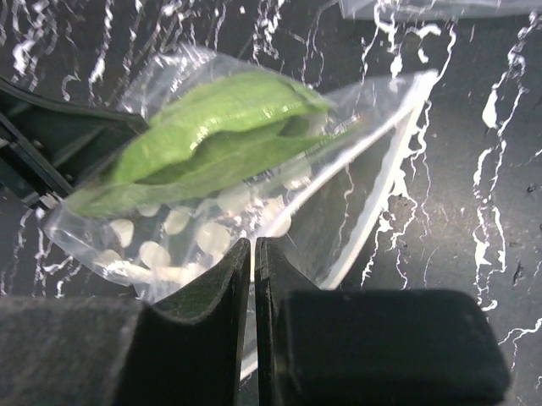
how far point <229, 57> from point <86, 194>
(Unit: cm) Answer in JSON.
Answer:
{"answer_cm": 17.1}
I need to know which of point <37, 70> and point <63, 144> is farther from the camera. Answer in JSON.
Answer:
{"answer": "point <37, 70>"}
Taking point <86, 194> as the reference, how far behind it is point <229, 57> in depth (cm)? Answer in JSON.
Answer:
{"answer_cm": 4.3}
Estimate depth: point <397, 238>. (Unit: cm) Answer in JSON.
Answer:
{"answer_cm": 24.2}
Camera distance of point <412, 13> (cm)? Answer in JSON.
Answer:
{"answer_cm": 25.7}
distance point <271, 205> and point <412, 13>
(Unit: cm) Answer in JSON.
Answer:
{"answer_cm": 18.7}
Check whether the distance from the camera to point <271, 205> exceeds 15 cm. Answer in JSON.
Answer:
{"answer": true}
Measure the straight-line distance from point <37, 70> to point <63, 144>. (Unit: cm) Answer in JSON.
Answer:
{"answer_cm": 22.2}
